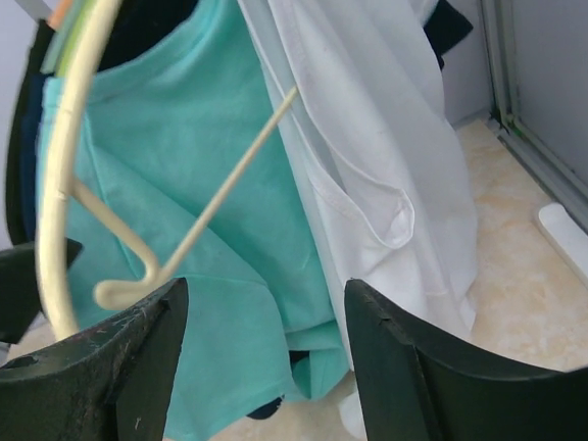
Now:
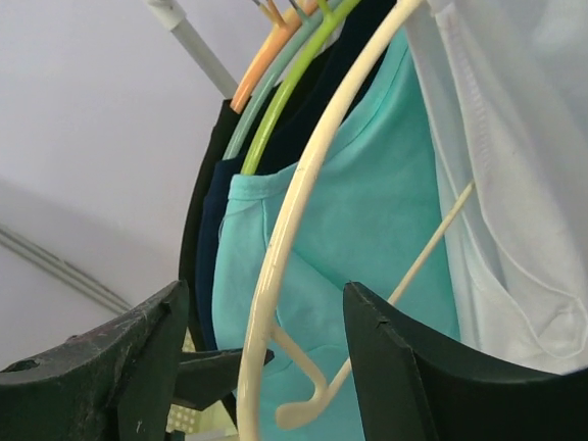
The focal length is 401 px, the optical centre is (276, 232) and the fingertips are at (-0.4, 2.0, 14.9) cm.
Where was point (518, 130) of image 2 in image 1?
[326, 28]
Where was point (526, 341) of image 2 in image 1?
[372, 244]
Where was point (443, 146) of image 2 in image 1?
[267, 54]
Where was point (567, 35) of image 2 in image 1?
out of view
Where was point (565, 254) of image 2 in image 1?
[389, 154]
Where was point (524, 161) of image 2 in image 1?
[336, 58]
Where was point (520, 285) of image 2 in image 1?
[356, 187]
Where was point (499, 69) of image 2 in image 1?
out of view
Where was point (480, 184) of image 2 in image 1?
[300, 79]
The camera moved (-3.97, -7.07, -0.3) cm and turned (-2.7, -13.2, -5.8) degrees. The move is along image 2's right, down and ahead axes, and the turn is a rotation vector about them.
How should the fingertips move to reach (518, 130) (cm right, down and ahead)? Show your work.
In image 1: (326, 28)
Lens distortion: small
With the camera's turn undone = (326, 28) rotated by (2.7, 13.2, 5.8) degrees = (451, 1)
Disparity in y = 1 - 130 = -129 px
Pixels from centre = 1 - 232 = -231 px
Depth = (focal length * move down - pixels from centre * move ahead) / disparity = (401 * (-7.07) - (-231) * (-0.3)) / (-129) = (-2835.07 - 69.3) / (-129) = -2904.37 / (-129) = 22.5 cm
Right of the camera ≈ 13.7 cm
Down from the camera ≈ -5.8 cm
From the fingertips = (right, down, depth) - fingertips = (13.7, -5.8, 22.5) - (-0.4, 2.0, 14.9) = (14.1, -7.8, 7.6) cm
Would closing now pinch that exact spot? no
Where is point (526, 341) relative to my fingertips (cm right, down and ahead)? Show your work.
In image 1: (372, 244)
Lens distortion: small
With the camera's turn undone = (372, 244) rotated by (2.7, 13.2, 5.8) degrees = (476, 241)
Disparity in y = 241 - 341 = -100 px
Pixels from centre = 241 - 232 = 9 px
Depth = (focal length * move down - pixels from centre * move ahead) / disparity = (401 * (-7.07) - 9 * (-0.3)) / (-100) = (-2835.07 - (-2.7)) / (-100) = -2832.37 / (-100) = 28.3 cm
Right of the camera ≈ 17.8 cm
Down from the camera ≈ 7.8 cm
From the fingertips = (right, down, depth) - fingertips = (17.8, 7.8, 28.3) - (-0.4, 2.0, 14.9) = (18.2, 5.8, 13.4) cm
Would closing now pinch that exact spot? no
